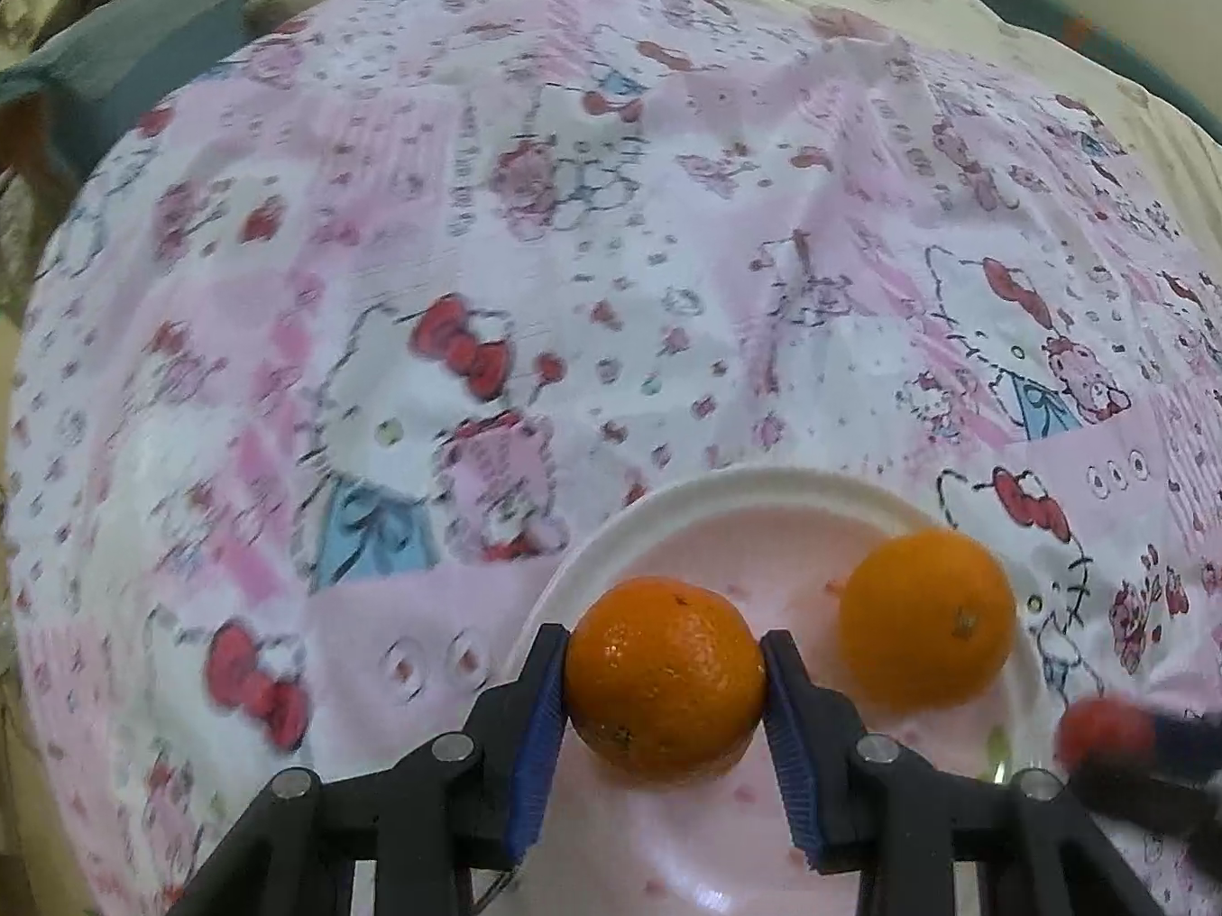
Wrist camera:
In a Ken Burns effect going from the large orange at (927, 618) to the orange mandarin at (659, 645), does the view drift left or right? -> left
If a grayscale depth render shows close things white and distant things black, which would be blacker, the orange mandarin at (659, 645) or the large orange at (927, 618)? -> the large orange
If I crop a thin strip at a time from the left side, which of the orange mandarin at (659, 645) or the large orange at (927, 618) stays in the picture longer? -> the large orange
